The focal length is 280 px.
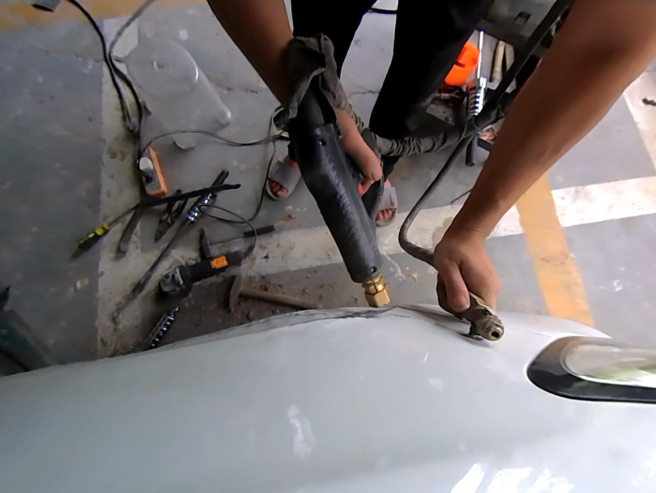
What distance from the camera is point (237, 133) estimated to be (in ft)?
3.757

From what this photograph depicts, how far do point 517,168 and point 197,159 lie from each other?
110.8 cm

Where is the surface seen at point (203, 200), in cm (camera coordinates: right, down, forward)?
(-46.4, -17.1, 102.9)

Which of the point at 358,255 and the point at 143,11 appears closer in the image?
the point at 358,255

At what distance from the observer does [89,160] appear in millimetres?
1094

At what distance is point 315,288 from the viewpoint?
982 mm

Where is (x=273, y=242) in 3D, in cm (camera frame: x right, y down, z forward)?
(-20.2, -1.6, 101.9)

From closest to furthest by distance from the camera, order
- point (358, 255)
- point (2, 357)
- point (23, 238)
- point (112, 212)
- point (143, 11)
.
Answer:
point (358, 255) < point (2, 357) < point (23, 238) < point (112, 212) < point (143, 11)

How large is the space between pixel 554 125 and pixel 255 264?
87.9 centimetres

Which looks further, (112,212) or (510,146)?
(112,212)

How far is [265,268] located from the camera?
0.986 meters

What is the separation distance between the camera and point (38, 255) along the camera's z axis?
89.9 centimetres

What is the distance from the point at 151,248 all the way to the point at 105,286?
0.179 metres

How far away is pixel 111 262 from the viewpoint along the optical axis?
0.946 meters

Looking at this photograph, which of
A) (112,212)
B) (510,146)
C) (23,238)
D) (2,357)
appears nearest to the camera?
(510,146)

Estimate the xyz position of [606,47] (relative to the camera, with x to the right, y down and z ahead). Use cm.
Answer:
(24.5, -17.5, 24.4)

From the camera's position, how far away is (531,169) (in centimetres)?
31.2

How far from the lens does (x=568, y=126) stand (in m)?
0.282

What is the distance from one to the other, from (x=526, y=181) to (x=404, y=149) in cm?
50.8

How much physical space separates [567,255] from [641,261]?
0.268 metres

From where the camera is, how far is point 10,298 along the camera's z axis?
0.772 meters

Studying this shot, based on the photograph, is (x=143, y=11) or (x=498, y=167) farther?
(x=143, y=11)

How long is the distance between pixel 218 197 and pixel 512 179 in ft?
3.193
